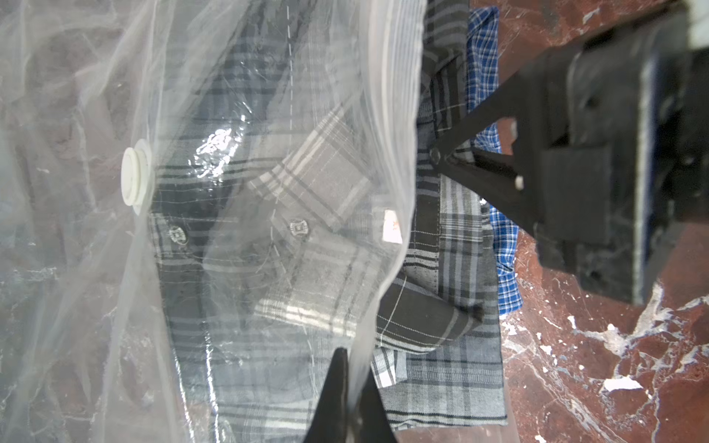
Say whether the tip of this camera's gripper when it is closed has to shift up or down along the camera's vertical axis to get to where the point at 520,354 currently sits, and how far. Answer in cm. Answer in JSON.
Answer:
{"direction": "down", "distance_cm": 4.9}

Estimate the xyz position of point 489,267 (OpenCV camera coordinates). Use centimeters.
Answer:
(10.0, 3.3, 18.2)

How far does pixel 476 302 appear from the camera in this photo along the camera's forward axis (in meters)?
0.183

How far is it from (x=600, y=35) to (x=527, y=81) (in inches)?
0.79

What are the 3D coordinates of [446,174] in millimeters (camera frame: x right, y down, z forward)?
(58, -26, 153)

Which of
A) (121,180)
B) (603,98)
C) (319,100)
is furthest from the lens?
(121,180)

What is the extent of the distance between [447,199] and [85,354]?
14.54 inches

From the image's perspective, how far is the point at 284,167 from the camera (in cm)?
17.9

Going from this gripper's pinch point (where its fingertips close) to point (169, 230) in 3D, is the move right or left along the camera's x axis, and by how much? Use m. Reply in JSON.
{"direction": "left", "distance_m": 0.140}

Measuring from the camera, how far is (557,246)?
3.61 inches

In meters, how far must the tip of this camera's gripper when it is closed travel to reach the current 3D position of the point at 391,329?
0.087

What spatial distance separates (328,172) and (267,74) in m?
0.080

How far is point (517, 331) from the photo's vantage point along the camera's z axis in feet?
0.632

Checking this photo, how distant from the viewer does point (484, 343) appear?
0.181 meters

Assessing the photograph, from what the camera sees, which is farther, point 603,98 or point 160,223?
point 160,223

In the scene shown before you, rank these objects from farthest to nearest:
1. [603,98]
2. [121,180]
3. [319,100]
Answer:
[121,180], [319,100], [603,98]

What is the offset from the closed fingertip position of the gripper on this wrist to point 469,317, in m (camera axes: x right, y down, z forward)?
(0.084, 0.016, 0.083)

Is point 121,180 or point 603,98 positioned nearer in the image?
point 603,98

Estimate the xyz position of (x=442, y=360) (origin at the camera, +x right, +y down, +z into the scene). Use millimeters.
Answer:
(66, 98, 184)

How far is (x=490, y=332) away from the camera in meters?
0.181

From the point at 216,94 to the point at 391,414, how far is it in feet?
0.826

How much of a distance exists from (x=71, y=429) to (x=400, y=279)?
350 millimetres

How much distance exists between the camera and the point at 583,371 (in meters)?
0.191

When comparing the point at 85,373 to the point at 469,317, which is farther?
the point at 85,373

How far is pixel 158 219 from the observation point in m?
0.192

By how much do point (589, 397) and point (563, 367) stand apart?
0.096 feet

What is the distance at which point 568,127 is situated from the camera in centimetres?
8.2
